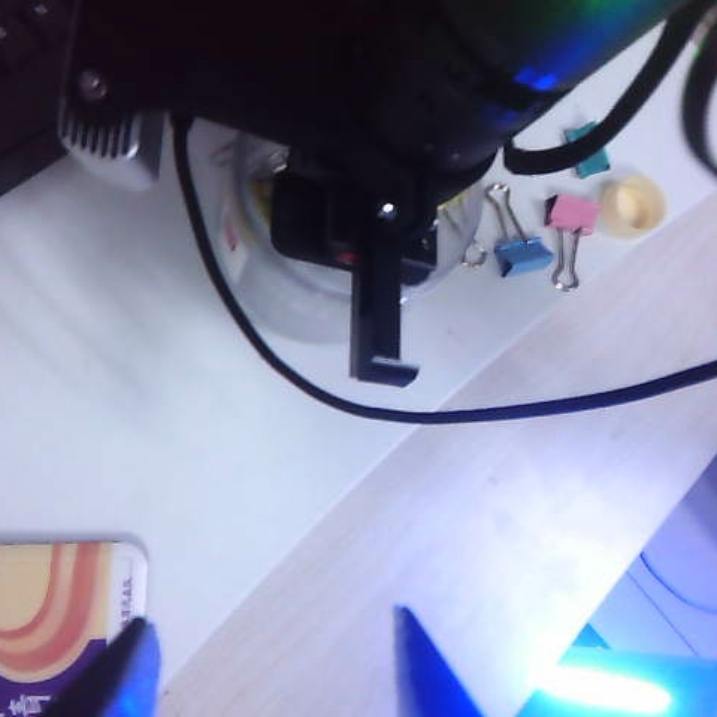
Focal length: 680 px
lateral delta fingertips to the pink clip at (x=569, y=212)

Roughly 5.0 inches to the right.

Would the pink clip at (x=569, y=212) remain out ahead of the end effector after it moves 19 inches forward? Yes or no?

no

